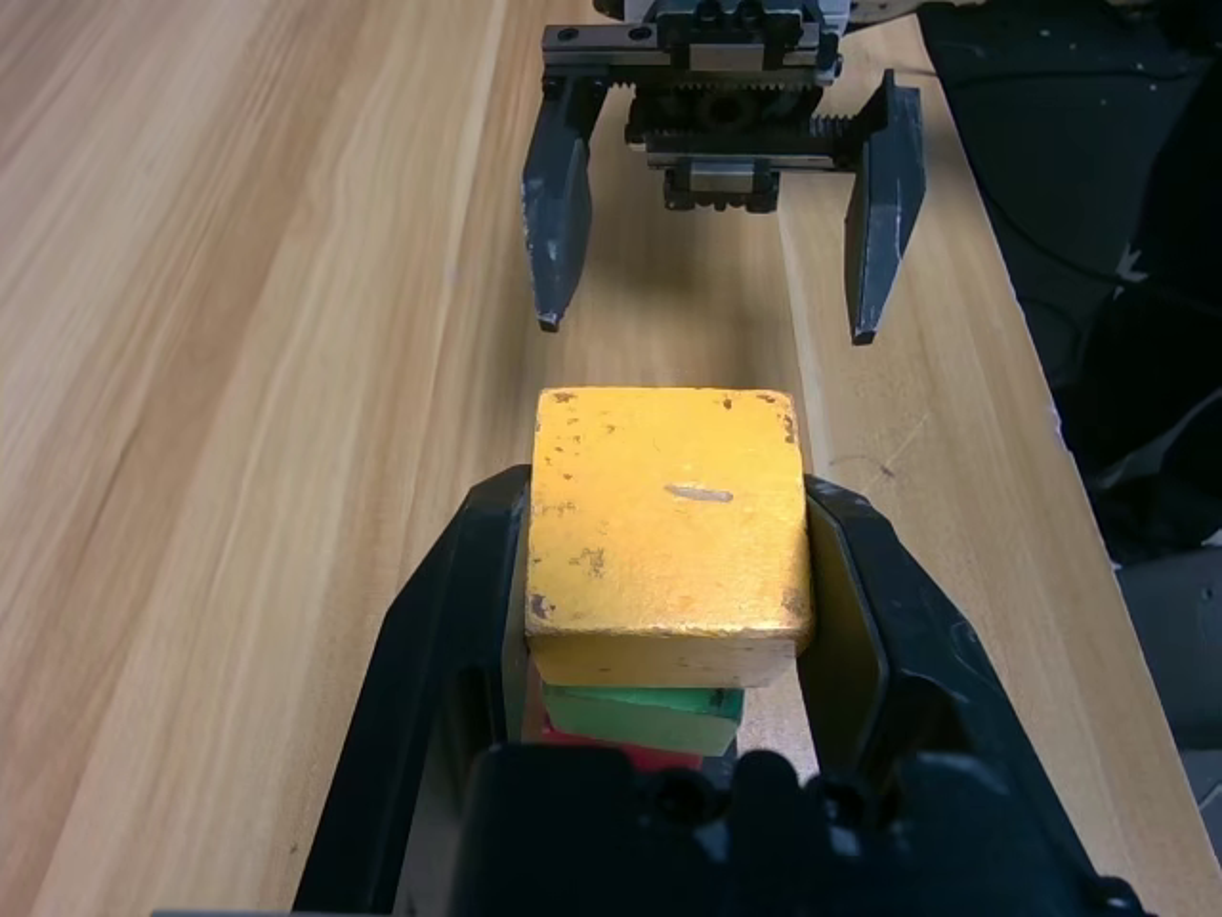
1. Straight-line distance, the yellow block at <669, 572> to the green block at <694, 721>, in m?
0.042
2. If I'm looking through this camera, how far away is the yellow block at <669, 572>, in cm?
10.0
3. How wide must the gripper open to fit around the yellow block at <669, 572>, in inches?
1.5
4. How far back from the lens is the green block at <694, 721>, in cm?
12.9
